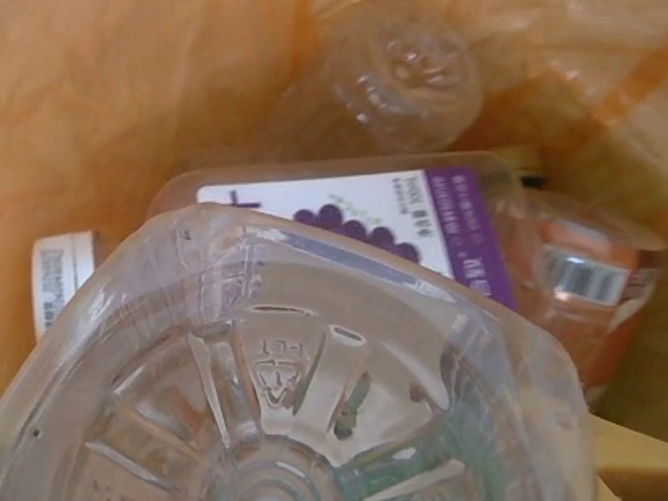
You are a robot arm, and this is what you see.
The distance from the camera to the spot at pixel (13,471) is 2.6 inches.
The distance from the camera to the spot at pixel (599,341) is 9.4 inches.
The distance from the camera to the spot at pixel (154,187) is 9.8 inches.
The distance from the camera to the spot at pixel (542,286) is 9.0 inches.
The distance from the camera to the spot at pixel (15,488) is 2.6 inches.
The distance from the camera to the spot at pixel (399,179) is 8.1 inches.
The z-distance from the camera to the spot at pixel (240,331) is 3.0 inches.
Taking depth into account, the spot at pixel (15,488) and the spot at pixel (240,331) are 1.2 inches apart.
